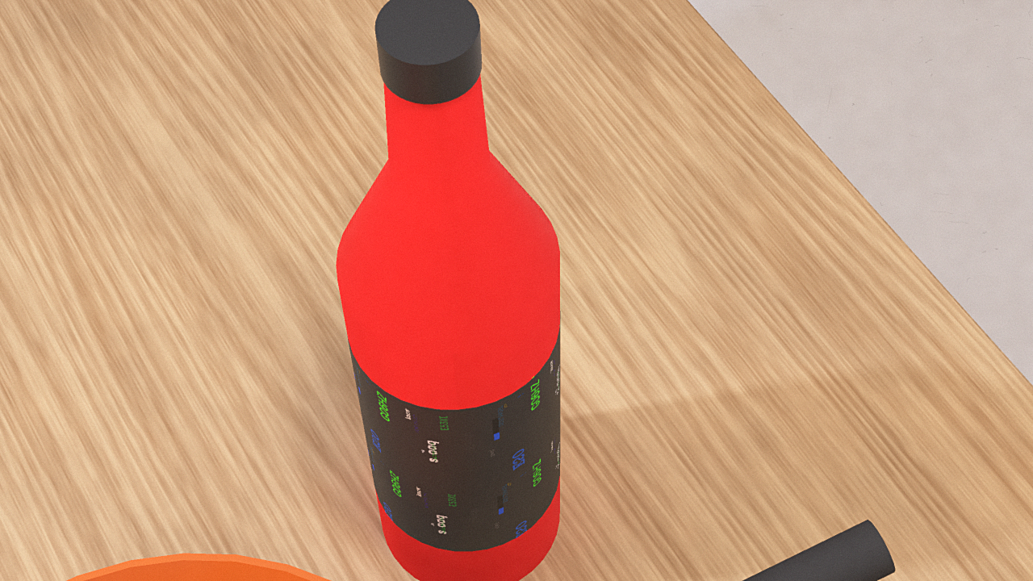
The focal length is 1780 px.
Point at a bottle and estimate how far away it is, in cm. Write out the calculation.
Pixel: (453, 318)
Edges: (339, 290), (559, 290)
Apparent size = 559 − 339 = 220 px
Physical size ≈ 7.3 cm
Distance from the camera = focal length × physical size ÷ apparent size = 1780 × 7.3 ÷ 220 = 59.1 cm
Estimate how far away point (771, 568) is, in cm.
66.8
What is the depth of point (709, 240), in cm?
83.3
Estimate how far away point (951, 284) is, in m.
1.694
